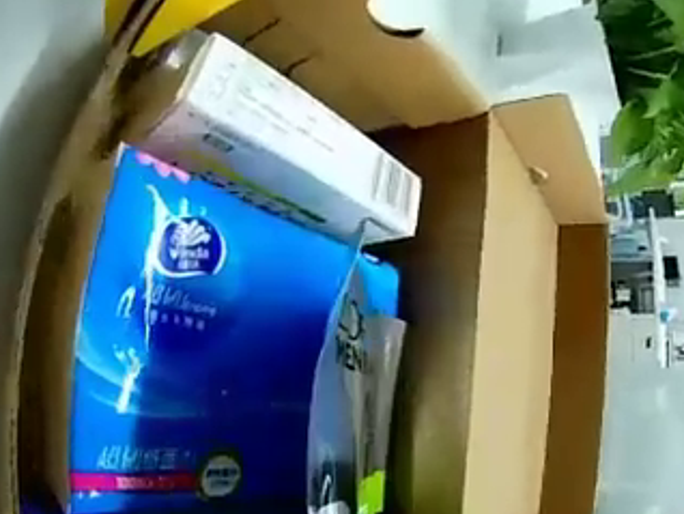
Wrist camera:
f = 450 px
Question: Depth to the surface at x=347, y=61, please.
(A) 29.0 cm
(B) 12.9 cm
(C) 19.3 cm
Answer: C

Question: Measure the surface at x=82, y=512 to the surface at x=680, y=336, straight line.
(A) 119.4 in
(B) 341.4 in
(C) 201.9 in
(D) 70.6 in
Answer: C

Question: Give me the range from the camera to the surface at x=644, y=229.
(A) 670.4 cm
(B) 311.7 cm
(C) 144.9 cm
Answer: B

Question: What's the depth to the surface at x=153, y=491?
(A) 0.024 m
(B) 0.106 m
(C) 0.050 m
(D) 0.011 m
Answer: B

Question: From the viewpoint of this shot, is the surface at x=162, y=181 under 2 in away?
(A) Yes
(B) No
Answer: B

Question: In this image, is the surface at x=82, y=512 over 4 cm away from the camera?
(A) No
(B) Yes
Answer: B

